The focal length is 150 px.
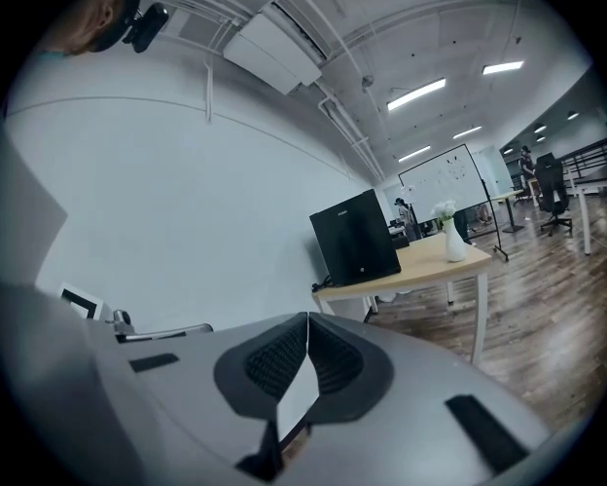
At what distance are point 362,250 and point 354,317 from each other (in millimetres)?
1005

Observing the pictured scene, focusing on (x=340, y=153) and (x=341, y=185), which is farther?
(x=340, y=153)

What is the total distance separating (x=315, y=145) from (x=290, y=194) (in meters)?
1.452

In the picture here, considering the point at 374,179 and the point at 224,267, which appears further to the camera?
the point at 374,179

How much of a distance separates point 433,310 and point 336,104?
9.836 ft

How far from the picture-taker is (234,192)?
798 millimetres

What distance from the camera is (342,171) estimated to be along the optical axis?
8.827ft

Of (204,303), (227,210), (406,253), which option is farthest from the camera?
(406,253)

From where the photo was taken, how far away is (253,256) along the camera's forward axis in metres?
0.781

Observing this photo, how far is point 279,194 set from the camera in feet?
3.586

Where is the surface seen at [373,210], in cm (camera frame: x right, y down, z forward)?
(38.7, -17.9, 76.5)

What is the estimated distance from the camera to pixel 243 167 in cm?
89.1

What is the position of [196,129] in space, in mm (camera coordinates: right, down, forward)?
(-675, -705, 663)

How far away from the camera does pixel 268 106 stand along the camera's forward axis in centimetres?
138.6

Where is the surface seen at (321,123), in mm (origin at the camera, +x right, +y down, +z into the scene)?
(383, -2634, 2701)

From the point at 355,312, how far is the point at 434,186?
2312mm

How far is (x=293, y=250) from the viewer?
102.3cm

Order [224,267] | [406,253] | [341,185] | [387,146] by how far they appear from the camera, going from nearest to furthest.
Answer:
1. [224,267]
2. [406,253]
3. [341,185]
4. [387,146]

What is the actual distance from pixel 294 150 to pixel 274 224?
105.8cm

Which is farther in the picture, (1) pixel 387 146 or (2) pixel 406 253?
(1) pixel 387 146

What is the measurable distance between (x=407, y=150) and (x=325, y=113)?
3.727 meters

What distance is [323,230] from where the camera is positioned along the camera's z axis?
907 mm

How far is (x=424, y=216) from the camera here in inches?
80.73
